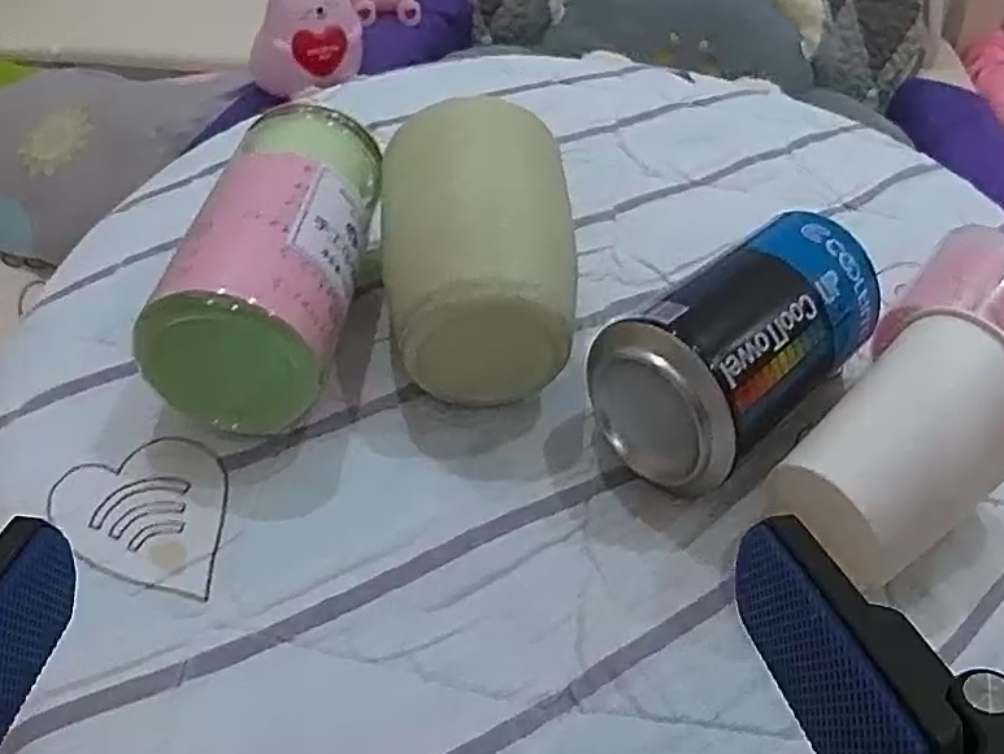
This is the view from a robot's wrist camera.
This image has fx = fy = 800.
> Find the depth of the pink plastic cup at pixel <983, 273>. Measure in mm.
255 millimeters
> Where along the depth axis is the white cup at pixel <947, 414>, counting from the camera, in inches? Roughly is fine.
8 inches
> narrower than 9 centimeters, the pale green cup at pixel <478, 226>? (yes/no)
Yes
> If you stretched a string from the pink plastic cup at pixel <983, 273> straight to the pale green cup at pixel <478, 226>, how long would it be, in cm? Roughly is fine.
21 centimeters
